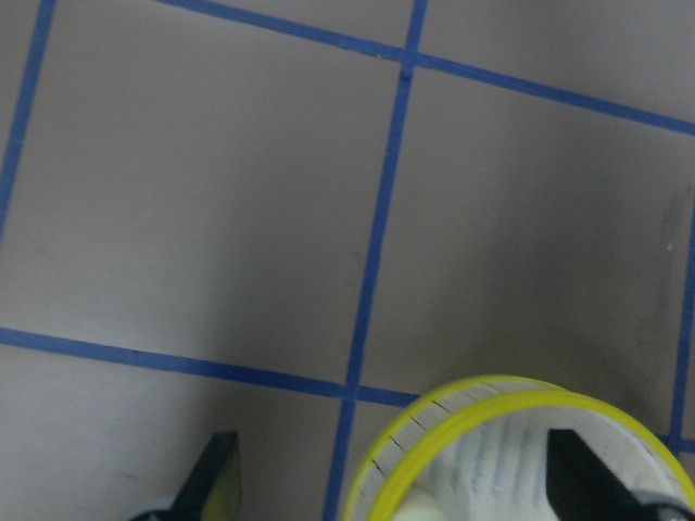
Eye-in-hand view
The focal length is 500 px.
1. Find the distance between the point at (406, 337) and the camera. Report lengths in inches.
Depth: 13.7 inches.
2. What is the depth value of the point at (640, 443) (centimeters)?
Around 31.1 centimeters.
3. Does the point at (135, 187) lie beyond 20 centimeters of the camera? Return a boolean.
True
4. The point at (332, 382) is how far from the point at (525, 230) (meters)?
About 0.176 meters.
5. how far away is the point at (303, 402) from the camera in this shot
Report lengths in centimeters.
Estimated at 33.6 centimeters.
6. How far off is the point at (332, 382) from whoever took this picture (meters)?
0.340 meters or so.
